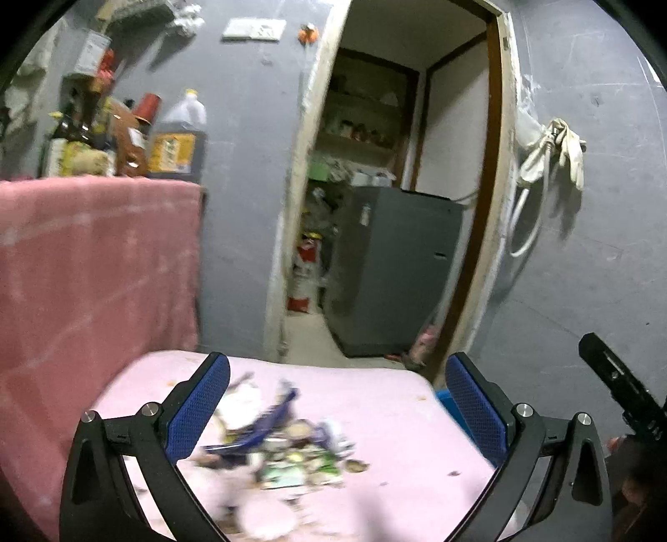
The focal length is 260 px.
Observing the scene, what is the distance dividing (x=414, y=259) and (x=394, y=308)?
0.26m

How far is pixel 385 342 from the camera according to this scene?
1.29 meters

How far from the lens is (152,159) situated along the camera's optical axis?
0.44m

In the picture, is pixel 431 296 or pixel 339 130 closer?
pixel 431 296

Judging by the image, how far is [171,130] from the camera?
43.4 cm

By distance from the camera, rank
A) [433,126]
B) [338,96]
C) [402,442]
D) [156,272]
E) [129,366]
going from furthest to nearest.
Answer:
1. [338,96]
2. [433,126]
3. [156,272]
4. [129,366]
5. [402,442]

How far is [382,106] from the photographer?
1.70 meters

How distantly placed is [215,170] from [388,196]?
2.345 ft

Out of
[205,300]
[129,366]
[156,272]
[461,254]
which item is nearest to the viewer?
[129,366]

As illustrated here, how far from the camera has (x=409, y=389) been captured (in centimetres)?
35.0

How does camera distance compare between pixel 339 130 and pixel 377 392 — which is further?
pixel 339 130

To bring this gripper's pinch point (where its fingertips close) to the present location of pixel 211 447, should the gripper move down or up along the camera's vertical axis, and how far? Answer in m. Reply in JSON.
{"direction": "down", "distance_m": 0.105}

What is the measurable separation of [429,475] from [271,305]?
0.61 metres

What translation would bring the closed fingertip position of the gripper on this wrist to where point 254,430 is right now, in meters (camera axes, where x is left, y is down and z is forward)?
(0.073, 0.103, 0.068)

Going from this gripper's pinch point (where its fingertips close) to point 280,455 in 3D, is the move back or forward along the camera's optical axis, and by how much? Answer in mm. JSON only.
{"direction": "forward", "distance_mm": 74}

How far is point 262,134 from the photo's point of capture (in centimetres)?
55.8

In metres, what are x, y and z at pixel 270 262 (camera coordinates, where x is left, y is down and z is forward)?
(0.174, -0.048, 0.678)

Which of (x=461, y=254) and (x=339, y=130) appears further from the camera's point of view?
(x=339, y=130)

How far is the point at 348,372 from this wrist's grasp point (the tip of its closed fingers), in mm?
277

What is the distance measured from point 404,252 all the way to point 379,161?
110.6 centimetres

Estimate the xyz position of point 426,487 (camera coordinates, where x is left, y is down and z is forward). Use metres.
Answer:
(-0.092, 0.209, 0.183)

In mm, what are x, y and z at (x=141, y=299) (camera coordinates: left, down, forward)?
(297, 29, 312)

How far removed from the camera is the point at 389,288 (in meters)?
1.18

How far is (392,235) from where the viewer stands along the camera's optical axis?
3.593 feet

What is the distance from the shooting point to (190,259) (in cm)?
51.0

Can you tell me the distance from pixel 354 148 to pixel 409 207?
1.04 metres

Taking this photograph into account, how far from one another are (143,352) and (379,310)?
1.03 metres
